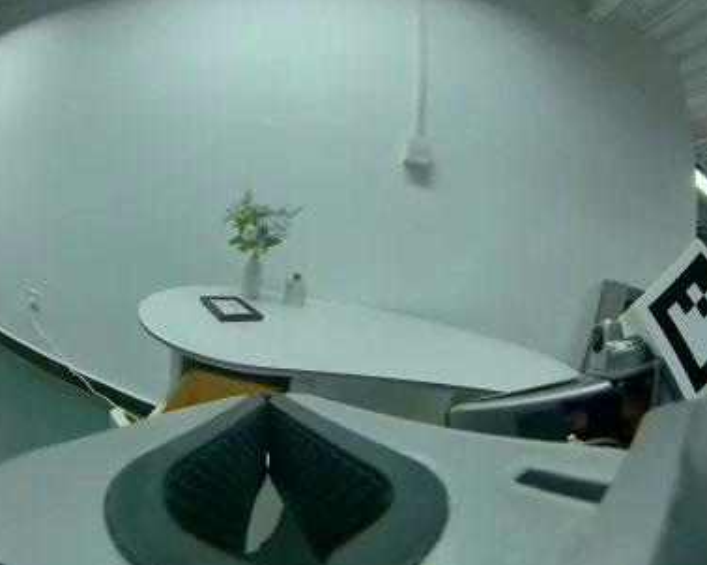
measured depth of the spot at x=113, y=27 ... 720 millimeters
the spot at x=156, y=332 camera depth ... 422 millimeters
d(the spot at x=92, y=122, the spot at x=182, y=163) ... 570 millimeters
